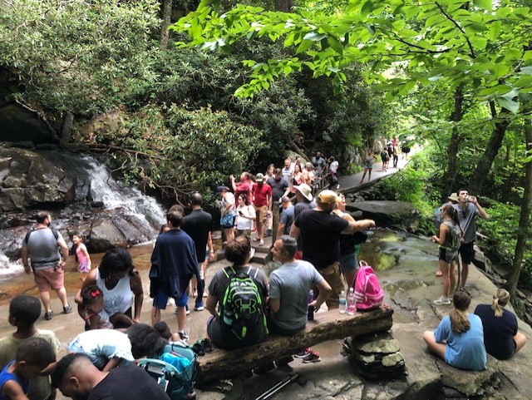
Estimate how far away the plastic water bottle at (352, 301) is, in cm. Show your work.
Opposite edges: (350, 288), (352, 314)
Physical size across the view ~ 35.1 cm
Size in pixels = sqrt((352 - 350)**2 + (314 - 288)**2) = 26 px
Focal length ~ 360 px
Distance from the camera = focal length * physical size / size in pixels = 360 * 35.1 / 26 = 486.0 cm
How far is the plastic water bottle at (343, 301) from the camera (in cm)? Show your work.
Opposite edges: (342, 290), (342, 313)
Physical size across the view ~ 29.5 cm
Size in pixels = 313 - 290 = 23 px
Distance from the camera = focal length * physical size / size in pixels = 360 * 29.5 / 23 = 461.7 cm
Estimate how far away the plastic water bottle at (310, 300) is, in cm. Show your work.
Opposite edges: (312, 289), (310, 320)
Physical size across the view ~ 38.5 cm
Size in pixels = sqrt((312 - 310)**2 + (320 - 289)**2) = 31 px
Distance from the camera = focal length * physical size / size in pixels = 360 * 38.5 / 31 = 447.1 cm
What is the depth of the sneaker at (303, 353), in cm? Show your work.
Opposite edges: (294, 357), (311, 349)
Physical size across the view ~ 24.8 cm
Size in pixels = sqrt((311 - 294)**2 + (357 - 349)**2) = 19 px
Distance from the camera = focal length * physical size / size in pixels = 360 * 24.8 / 19 = 469.9 cm
